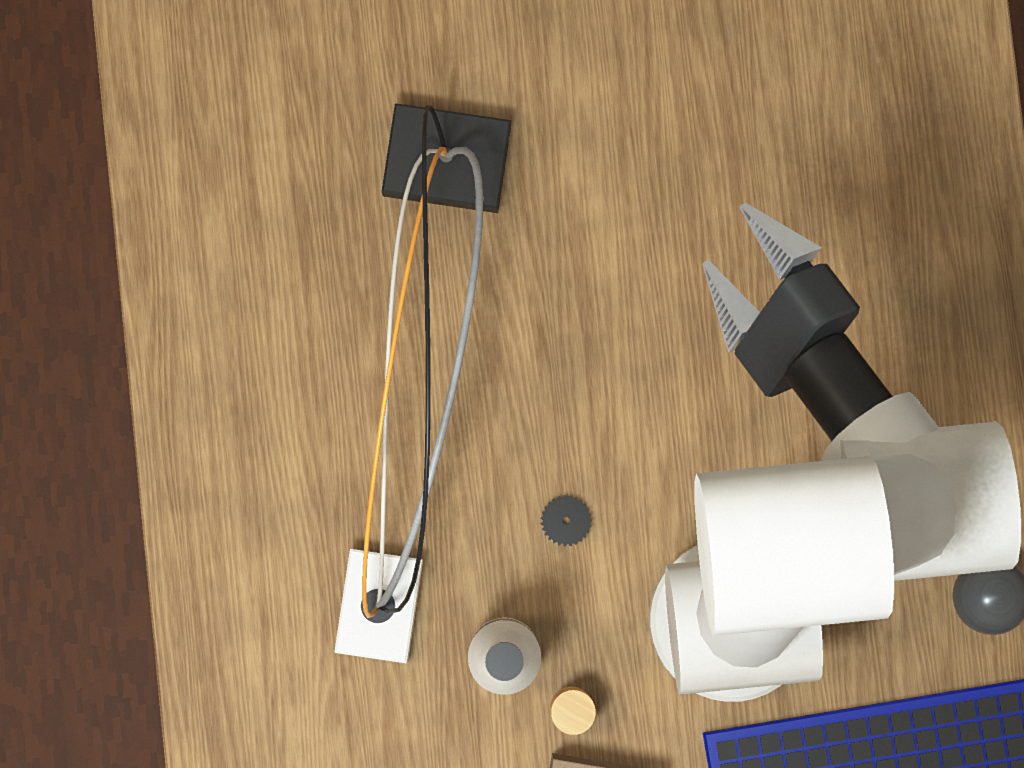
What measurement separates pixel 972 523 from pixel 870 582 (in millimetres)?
190

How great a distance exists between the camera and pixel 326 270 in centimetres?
225.7

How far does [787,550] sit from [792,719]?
2.016 feet

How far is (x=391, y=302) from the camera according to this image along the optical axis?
2117mm

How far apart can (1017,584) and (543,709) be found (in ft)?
1.38

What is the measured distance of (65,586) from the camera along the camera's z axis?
9.984ft

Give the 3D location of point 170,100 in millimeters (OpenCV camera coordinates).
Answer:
(-302, -250, 2268)

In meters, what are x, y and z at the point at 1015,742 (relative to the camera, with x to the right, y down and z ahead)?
(0.434, 0.309, 2.212)

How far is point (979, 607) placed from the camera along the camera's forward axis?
2.18m

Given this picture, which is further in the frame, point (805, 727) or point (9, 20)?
point (9, 20)

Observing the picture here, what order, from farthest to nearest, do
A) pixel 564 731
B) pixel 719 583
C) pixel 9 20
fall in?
1. pixel 9 20
2. pixel 564 731
3. pixel 719 583

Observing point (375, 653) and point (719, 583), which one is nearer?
point (719, 583)

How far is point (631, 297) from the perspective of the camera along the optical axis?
2.26 meters

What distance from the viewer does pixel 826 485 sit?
165.2cm

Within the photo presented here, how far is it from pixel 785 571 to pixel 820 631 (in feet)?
1.41

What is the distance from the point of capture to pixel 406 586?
2200 millimetres

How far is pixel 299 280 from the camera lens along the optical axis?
2.26 meters
